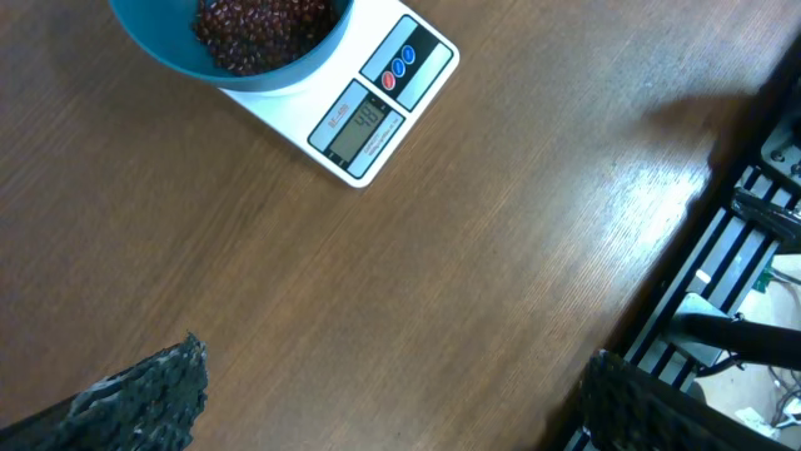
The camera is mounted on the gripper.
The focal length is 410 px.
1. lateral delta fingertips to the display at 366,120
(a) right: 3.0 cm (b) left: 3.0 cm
(b)
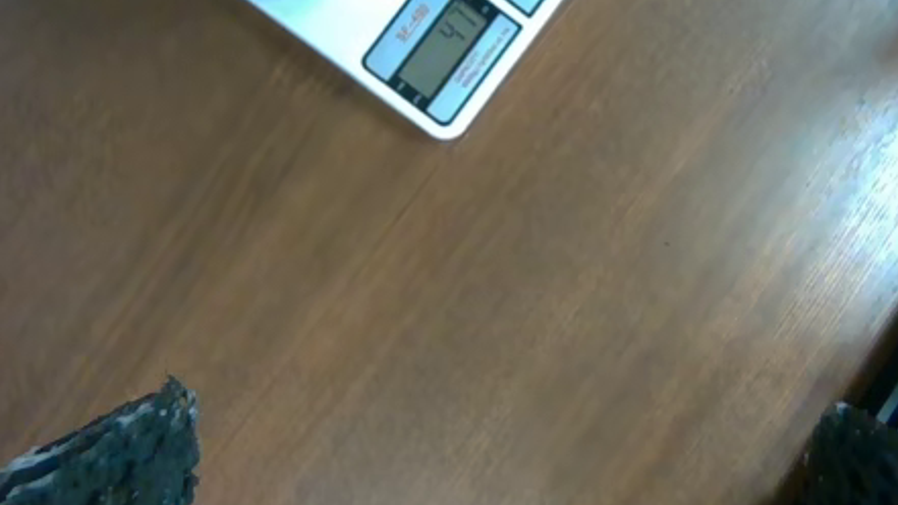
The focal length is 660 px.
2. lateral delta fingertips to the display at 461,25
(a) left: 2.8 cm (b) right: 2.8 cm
(a)
